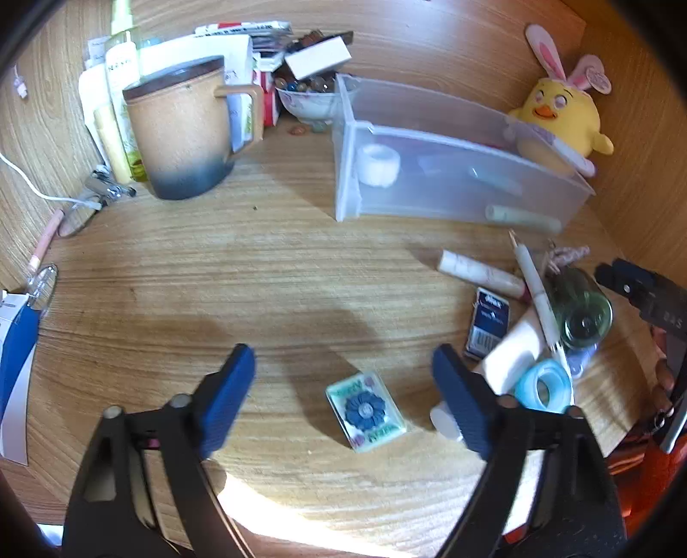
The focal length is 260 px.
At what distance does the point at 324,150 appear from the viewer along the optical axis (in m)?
0.260

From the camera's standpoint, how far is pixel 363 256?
0.578 feet

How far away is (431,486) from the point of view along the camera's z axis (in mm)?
94

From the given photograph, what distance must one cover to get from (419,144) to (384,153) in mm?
23

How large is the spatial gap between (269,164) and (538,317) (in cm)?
26.4

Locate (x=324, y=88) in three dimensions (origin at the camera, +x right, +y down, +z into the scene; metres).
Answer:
(-0.022, -0.215, 0.244)

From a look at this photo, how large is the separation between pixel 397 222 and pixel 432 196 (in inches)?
1.34

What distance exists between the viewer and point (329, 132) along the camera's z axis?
0.945 ft

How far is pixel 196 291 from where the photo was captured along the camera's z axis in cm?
14.8

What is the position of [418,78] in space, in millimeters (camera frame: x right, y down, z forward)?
(116, -307, 310)

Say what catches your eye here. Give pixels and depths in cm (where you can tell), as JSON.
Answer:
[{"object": "yellow plush chick", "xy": [563, 115]}, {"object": "clear plastic bin", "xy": [451, 171]}, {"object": "green glass bottle", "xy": [579, 309]}, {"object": "blue box", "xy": [490, 322], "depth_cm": 14.6}, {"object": "blue tape ring", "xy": [545, 386]}, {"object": "white tape roll", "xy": [378, 165], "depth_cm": 15.8}]

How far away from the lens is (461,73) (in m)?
0.296

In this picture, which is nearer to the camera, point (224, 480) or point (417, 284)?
point (224, 480)

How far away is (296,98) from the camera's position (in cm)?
24.9

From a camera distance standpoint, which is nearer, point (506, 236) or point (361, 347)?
point (361, 347)

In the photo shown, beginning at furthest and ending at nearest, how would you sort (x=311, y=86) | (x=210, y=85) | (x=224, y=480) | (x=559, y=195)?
1. (x=311, y=86)
2. (x=559, y=195)
3. (x=210, y=85)
4. (x=224, y=480)

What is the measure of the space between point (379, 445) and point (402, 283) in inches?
3.90

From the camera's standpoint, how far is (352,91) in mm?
240
